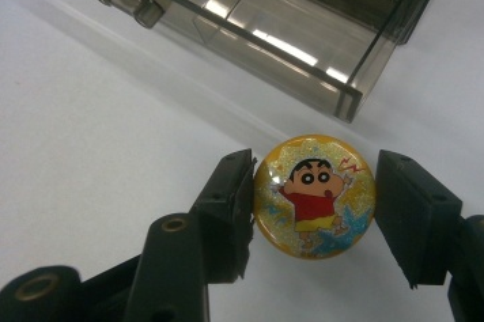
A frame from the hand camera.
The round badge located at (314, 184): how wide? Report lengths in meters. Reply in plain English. About 0.036 m across.
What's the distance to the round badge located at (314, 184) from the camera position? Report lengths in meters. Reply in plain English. 0.087 m or so.
